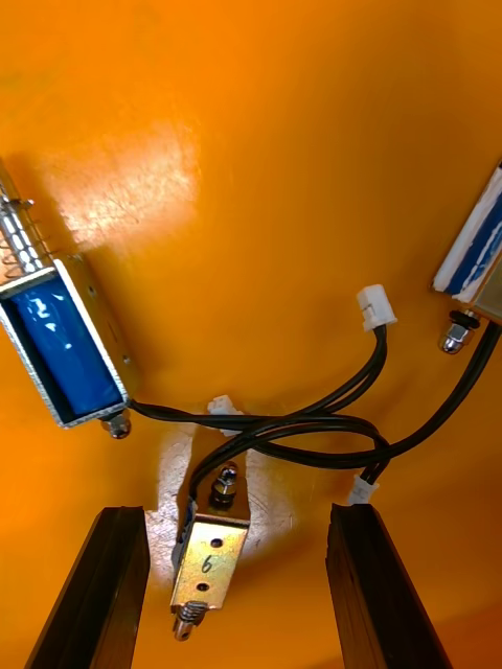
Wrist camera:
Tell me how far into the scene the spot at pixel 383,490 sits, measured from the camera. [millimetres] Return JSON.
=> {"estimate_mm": 110}
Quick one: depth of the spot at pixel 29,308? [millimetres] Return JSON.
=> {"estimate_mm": 74}
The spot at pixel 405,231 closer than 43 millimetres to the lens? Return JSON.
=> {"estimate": false}
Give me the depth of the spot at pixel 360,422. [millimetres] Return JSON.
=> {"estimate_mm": 96}
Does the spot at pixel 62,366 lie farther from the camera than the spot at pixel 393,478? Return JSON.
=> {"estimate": false}
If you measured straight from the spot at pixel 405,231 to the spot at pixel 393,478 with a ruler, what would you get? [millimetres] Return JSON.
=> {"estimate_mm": 65}
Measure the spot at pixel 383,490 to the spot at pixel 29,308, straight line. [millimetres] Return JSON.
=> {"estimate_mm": 97}
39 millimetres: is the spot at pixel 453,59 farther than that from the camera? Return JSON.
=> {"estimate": true}
